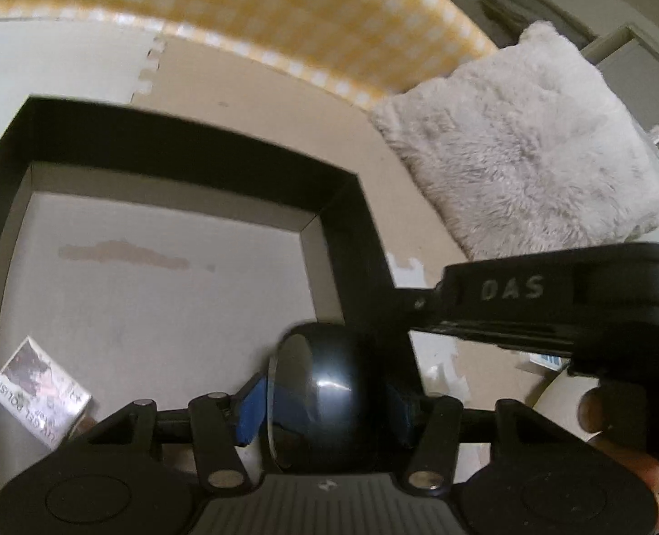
Checking: how far is the point at 134,367 from the point at 241,308?
(a) 133 millimeters
(b) 71 millimeters
(c) 249 millimeters
(d) 38 millimeters
Answer: b
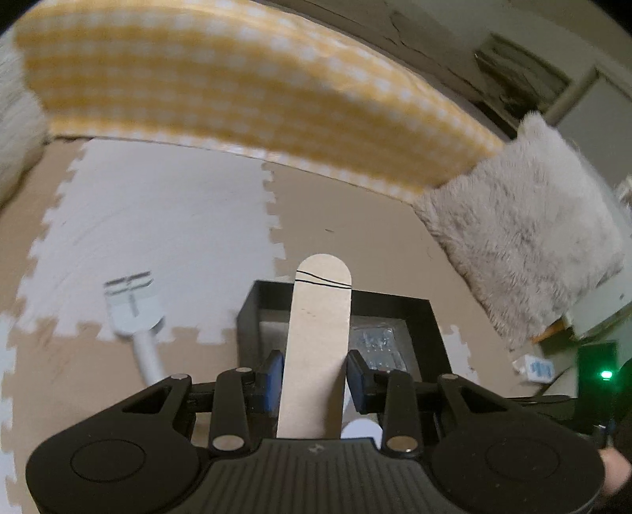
Checking: how far is the point at 155,302 from the point at 345,114?
(a) 186 millimeters
(b) 341 millimeters
Answer: b
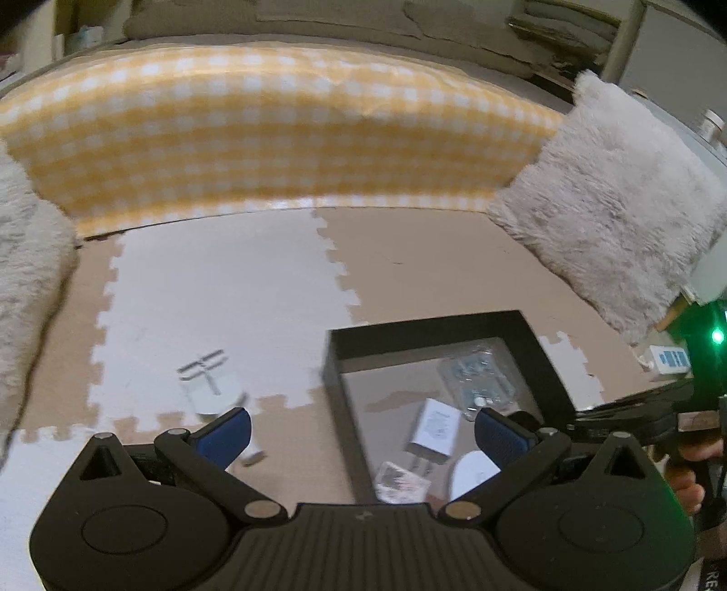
Checking: how far is the point at 334,298 from the point at 287,409?
(a) 263 millimeters
(b) 489 millimeters
(c) 909 millimeters
(d) 142 millimeters
Answer: d
